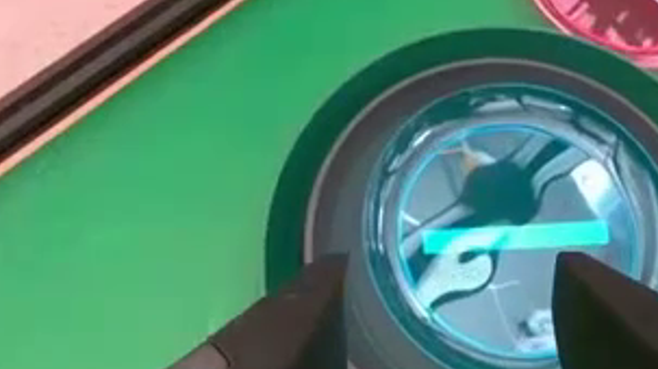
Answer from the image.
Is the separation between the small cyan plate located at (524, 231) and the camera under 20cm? no
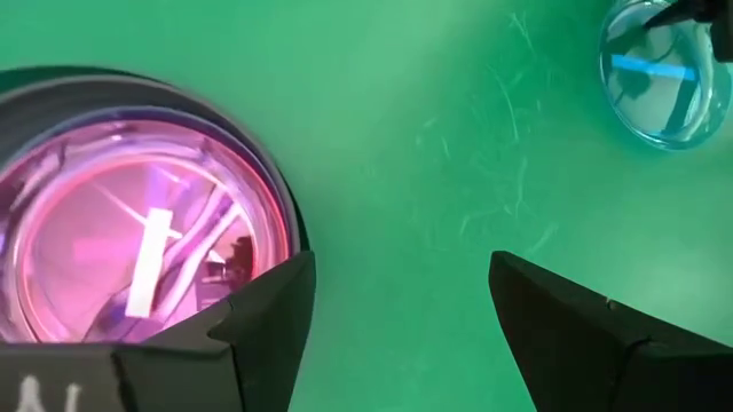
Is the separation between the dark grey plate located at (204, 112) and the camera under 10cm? no
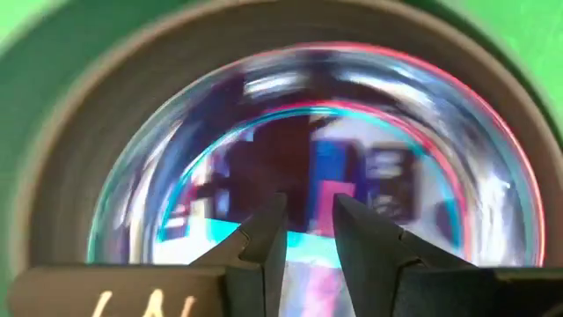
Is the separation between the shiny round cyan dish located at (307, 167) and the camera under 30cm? yes
